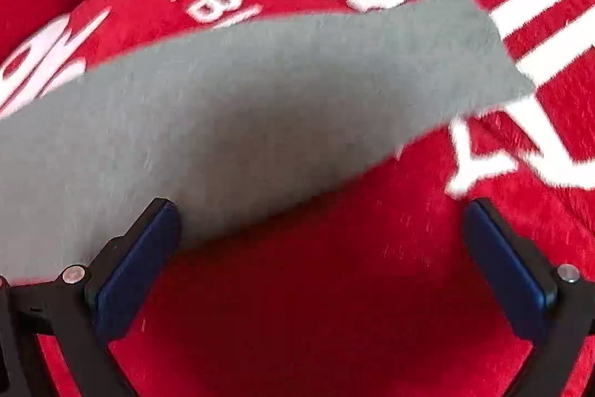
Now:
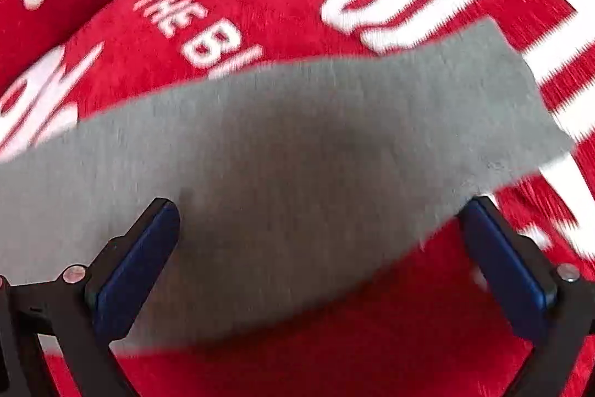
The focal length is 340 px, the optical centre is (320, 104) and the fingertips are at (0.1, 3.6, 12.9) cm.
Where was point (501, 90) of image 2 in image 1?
[469, 41]
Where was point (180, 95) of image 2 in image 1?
[185, 43]
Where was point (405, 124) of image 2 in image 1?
[383, 65]
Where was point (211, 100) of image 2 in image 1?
[215, 46]
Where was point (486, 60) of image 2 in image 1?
[457, 16]
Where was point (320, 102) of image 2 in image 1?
[309, 47]
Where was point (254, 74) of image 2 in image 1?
[254, 24]
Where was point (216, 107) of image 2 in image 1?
[218, 51]
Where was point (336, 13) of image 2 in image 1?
out of view
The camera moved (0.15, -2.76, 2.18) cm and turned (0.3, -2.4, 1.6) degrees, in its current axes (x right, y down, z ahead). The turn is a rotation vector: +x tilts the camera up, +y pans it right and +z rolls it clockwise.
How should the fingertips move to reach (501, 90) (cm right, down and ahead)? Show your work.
Same point in image 1: (469, 41)
Lens distortion: too large to triangulate
Estimated depth ≈ 13.5 cm
Right of the camera ≈ 8.1 cm
Down from the camera ≈ -0.6 cm
Offset = (right, down, depth) - fingertips = (8.1, -0.6, 13.5) - (0.1, 3.6, 12.9) = (8.0, -4.2, 0.6) cm
Would the fingertips close on that exact spot? no
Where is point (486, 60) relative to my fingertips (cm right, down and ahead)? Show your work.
Same point in image 1: (457, 16)
Lens distortion: too large to triangulate
Estimated depth ≈ 14.4 cm
Right of the camera ≈ 7.8 cm
Down from the camera ≈ -2.1 cm
Offset = (right, down, depth) - fingertips = (7.8, -2.1, 14.4) - (0.1, 3.6, 12.9) = (7.7, -5.7, 1.5) cm
Would the fingertips close on that exact spot? no
